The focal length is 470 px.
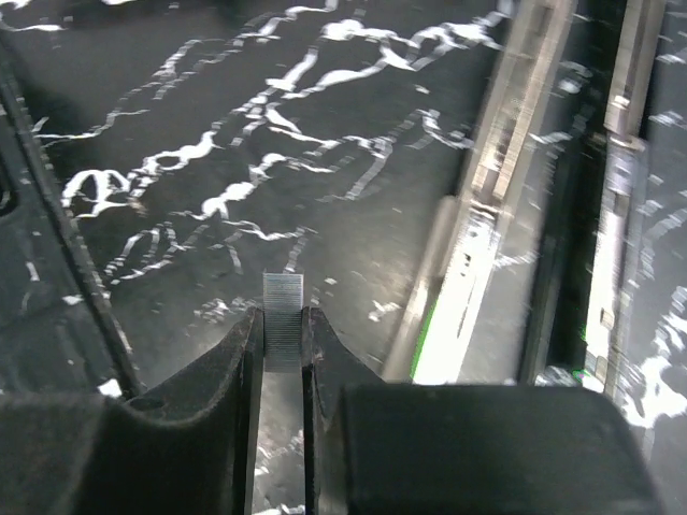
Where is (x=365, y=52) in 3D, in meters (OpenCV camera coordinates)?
(0.012, -0.117, 0.267)

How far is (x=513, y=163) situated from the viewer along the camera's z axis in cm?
24.3

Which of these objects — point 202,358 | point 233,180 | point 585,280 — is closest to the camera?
point 202,358

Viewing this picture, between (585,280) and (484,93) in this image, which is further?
(484,93)

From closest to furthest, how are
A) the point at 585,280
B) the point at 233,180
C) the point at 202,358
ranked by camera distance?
1. the point at 202,358
2. the point at 585,280
3. the point at 233,180

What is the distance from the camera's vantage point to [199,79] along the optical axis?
260 mm

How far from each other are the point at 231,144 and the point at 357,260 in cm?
9.5

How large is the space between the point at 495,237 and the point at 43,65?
0.879ft

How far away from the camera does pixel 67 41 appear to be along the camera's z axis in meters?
0.259

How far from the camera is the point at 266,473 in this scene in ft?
0.774

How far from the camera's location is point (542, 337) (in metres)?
0.249

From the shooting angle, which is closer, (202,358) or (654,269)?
(202,358)

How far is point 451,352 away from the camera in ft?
0.736

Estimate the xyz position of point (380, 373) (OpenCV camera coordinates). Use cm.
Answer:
(1.9, 6.1, 24.5)

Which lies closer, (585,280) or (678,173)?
(585,280)

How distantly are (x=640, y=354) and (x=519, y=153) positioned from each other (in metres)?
0.123

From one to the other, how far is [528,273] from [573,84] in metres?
0.111

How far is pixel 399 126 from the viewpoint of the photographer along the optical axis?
262 millimetres

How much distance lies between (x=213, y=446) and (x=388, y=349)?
19.3 centimetres

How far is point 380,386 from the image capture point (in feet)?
0.114

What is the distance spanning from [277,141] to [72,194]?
0.118 meters

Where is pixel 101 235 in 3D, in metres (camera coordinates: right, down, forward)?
(-0.133, -0.012, 0.246)

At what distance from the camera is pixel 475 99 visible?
267mm
